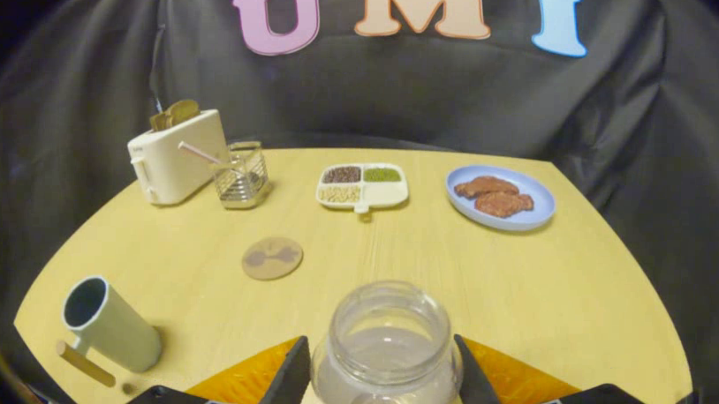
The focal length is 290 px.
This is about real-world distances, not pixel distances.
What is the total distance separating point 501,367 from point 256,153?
0.493 m

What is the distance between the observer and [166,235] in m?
0.440

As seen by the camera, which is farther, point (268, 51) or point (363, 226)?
point (268, 51)

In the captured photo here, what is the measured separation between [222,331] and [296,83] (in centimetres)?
78.6

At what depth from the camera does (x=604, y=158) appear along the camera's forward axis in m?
0.579

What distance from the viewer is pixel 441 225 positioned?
1.356ft

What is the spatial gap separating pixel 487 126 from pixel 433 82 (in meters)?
0.198

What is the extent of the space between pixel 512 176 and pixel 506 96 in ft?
1.026

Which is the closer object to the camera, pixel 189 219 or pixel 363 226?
pixel 363 226

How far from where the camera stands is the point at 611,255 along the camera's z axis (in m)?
0.322

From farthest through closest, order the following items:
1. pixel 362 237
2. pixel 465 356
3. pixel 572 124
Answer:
pixel 572 124 → pixel 362 237 → pixel 465 356

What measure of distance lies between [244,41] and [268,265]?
33.12 inches

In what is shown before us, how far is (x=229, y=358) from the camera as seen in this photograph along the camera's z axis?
0.772ft

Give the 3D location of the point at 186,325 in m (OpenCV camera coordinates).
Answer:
(-0.214, 0.159, 0.273)

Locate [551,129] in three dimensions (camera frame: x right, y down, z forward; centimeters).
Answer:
(50.0, -24.1, 63.0)

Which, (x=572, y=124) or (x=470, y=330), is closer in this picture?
(x=470, y=330)

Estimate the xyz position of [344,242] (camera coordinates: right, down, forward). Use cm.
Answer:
(-2.0, 6.3, 39.3)

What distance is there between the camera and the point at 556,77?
0.563 meters

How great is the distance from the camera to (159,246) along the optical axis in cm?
41.5

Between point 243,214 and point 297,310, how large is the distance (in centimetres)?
24.6

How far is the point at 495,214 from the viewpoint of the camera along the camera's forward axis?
414 millimetres

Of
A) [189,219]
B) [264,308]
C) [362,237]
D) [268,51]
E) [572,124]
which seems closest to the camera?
[264,308]

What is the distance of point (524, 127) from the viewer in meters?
0.663
